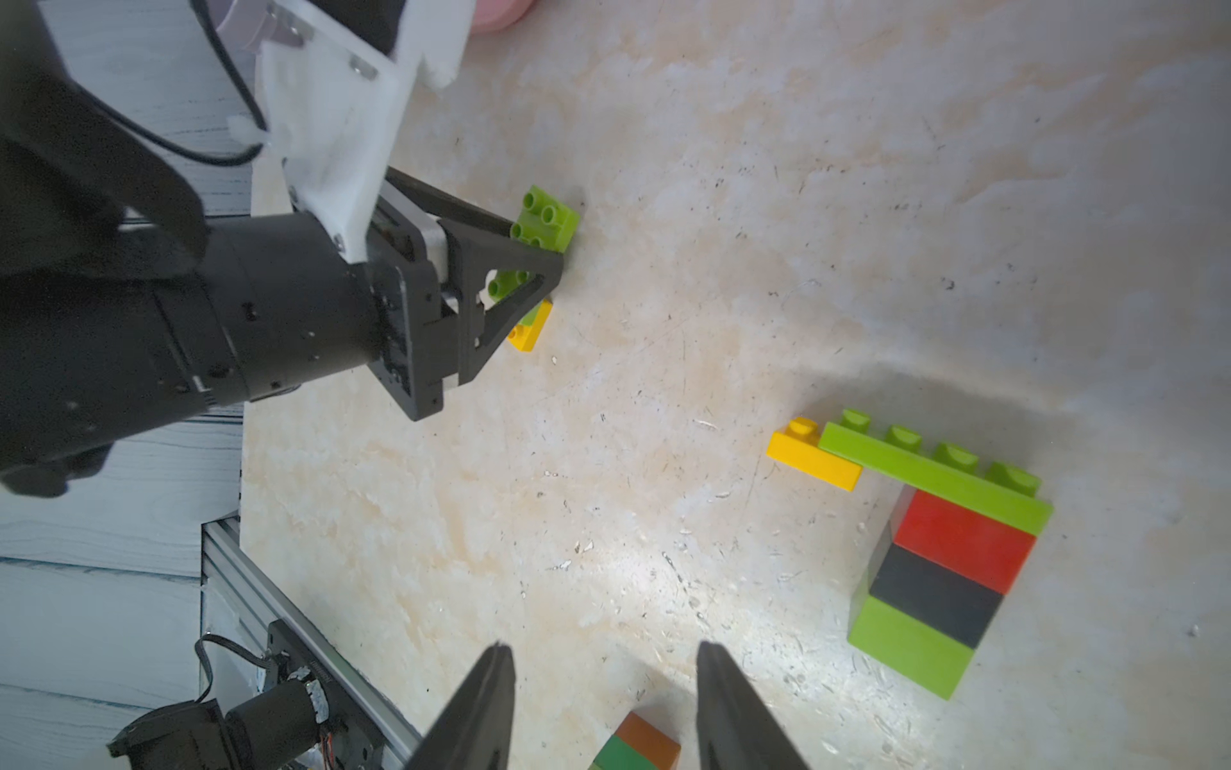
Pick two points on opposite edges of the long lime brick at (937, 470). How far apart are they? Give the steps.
Real span ~ 1.8 cm
Edges: (929, 492), (948, 443)
Span in the image = sqrt((948 - 929)**2 + (492 - 443)**2) = 53 px
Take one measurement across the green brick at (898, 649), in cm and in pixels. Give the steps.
Real span ~ 1.8 cm
Edges: (888, 665), (918, 620)
Span in the image = sqrt((918 - 888)**2 + (665 - 620)**2) = 54 px
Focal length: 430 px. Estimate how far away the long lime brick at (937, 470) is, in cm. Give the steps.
Depth = focal length * real span / span in the image = 430 * 1.8 / 53 = 14.6 cm
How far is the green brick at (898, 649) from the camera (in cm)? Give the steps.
Depth = focal length * real span / span in the image = 430 * 1.8 / 54 = 14.3 cm
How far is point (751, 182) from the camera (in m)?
0.194
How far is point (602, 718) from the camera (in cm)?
25.5
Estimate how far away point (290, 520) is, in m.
0.450
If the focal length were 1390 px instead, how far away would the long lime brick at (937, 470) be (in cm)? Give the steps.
Depth = focal length * real span / span in the image = 1390 * 1.8 / 53 = 47.2 cm
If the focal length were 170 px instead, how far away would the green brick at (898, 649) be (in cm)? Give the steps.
Depth = focal length * real span / span in the image = 170 * 1.8 / 54 = 5.7 cm
